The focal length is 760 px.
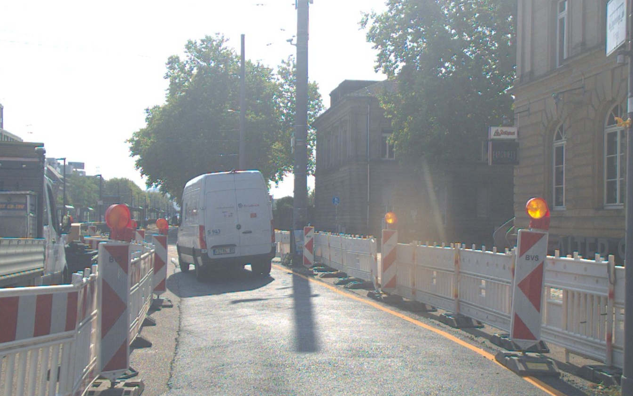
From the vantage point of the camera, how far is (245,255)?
18.8 metres

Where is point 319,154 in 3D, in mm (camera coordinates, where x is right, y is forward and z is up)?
(239, 68092, 3743)

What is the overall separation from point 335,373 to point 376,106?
4837 cm

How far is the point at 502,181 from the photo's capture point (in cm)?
5597

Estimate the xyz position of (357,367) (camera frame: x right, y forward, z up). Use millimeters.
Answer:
(394, 7290, -1557)

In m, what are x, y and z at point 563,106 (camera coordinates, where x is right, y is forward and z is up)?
(7.79, 23.87, 2.76)

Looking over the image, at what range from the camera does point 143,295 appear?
1011 centimetres

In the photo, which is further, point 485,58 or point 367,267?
point 485,58

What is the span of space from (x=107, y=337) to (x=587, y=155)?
17824 mm

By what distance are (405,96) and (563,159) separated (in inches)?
1070

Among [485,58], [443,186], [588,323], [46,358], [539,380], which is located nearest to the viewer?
[46,358]

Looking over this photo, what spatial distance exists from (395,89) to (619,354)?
50.2m

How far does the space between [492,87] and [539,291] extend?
36629mm

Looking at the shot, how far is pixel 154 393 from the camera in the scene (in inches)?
254

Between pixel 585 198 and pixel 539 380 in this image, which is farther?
pixel 585 198

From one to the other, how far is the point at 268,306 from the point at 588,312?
6.62 metres

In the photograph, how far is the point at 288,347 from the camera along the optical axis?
27.9 feet

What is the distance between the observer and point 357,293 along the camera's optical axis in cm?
1468

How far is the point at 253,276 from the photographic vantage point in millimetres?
19591

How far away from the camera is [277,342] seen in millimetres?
8963

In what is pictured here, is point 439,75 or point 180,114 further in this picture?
point 180,114

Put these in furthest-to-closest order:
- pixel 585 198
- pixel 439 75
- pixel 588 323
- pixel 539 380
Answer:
pixel 439 75 > pixel 585 198 > pixel 588 323 > pixel 539 380

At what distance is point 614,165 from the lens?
830 inches
